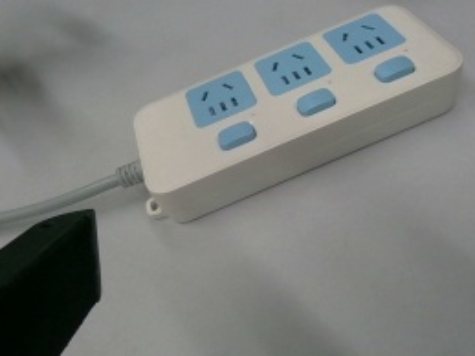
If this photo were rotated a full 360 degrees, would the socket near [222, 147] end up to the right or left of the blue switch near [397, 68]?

Left.

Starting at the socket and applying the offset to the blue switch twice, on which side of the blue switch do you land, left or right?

Right.

